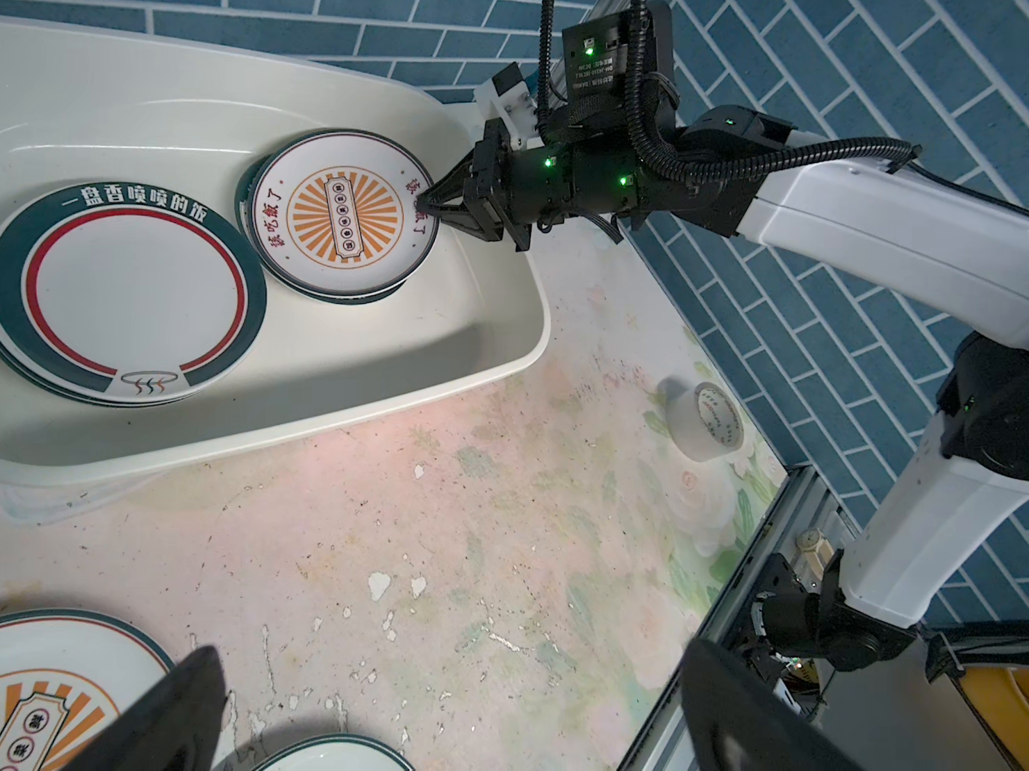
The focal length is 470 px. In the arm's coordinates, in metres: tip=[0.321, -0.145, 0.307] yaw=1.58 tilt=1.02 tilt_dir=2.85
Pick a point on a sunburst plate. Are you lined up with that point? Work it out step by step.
Sunburst plate: at (342, 216)
Spot straight below the gripper: (260, 661)
Gap right in the image ~ 0.008 m
Gap up in the image ~ 0.365 m
Image right, in the arm's axes = (cos(yaw), sin(yaw)) = (cos(1.58), sin(1.58)) = (-0.009, 1.000)
Image up, in the arm's axes = (-sin(yaw), cos(yaw)) = (-1.000, -0.009)
Move = gap right * image right + gap up * image up = 0.008 * (-0.009, 1.000) + 0.365 * (-1.000, -0.009) = (-0.365, 0.005) m
Goal = tip + move = (0.321, -0.145) + (-0.365, 0.005) = (-0.044, -0.140) m
Distance to move = sqrt((-0.365)**2 + 0.005**2) = 0.365 m
Lined up (within 0.02 m)? 0.365 >= 0.02, so no
